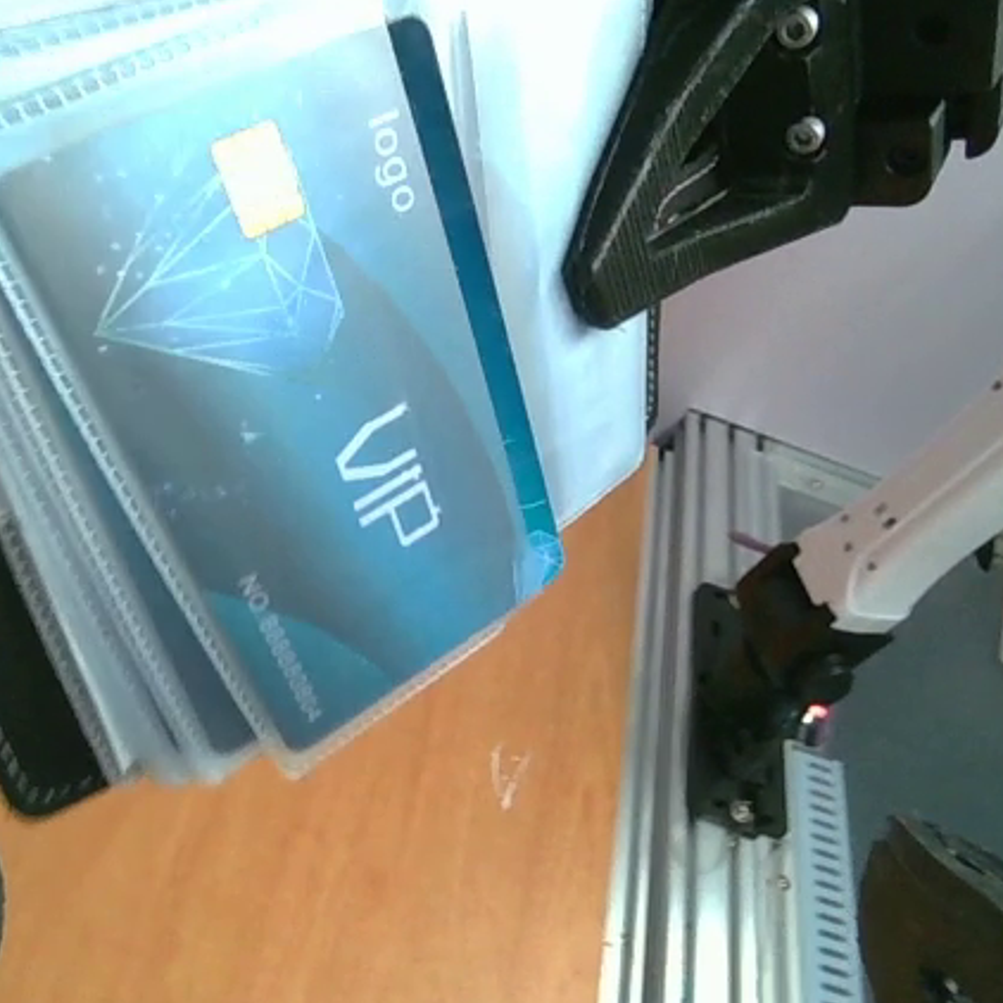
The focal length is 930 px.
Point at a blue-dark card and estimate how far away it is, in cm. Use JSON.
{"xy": [253, 262], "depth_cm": 10.2}
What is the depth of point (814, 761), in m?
0.666
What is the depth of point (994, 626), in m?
0.806
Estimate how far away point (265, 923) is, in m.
0.500
